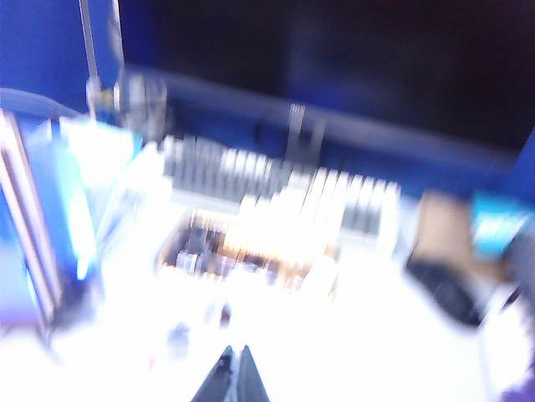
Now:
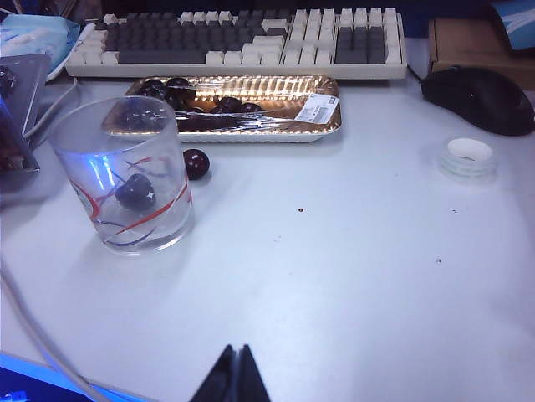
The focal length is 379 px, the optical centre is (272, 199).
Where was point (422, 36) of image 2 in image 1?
[417, 198]
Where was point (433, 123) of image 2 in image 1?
[409, 298]
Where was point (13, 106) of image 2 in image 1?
hidden
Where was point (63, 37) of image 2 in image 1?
[129, 152]
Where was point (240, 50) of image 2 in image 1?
[269, 198]
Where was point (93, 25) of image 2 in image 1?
[155, 145]
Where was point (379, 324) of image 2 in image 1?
out of view
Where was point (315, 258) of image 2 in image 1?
out of view
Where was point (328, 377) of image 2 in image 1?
out of view
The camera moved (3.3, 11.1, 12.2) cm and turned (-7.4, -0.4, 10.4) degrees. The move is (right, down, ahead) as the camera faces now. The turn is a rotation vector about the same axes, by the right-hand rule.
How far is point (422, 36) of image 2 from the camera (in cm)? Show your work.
In image 1: (417, 198)
Lens distortion: small
With the camera's turn undone = (417, 198) rotated by (7.4, 0.4, -10.4) degrees = (415, 122)
Parallax in y = 122 − 36 = 86 px
Pixels from centre = 122 − 199 = -77 px
Depth = (focal length × move down − pixels from centre × move ahead) ÷ parallax = (379 × 11.1 − (-77) × 12.2) ÷ 86 = (4206.9 − (-939.4)) ÷ 86 = 5146.3 ÷ 86 = 59.8 cm
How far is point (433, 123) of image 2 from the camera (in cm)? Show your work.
In image 1: (409, 298)
Lens distortion: small
With the camera's turn undone = (409, 298) rotated by (7.4, 0.4, -10.4) degrees = (420, 222)
Parallax in y = 222 − 123 = 99 px
Pixels from centre = 222 − 199 = 23 px
Depth = (focal length × move down − pixels from centre × move ahead) ÷ parallax = (379 × 11.1 − 23 × 12.2) ÷ 99 = (4206.9 − 280.6) ÷ 99 = 3926.3 ÷ 99 = 39.7 cm
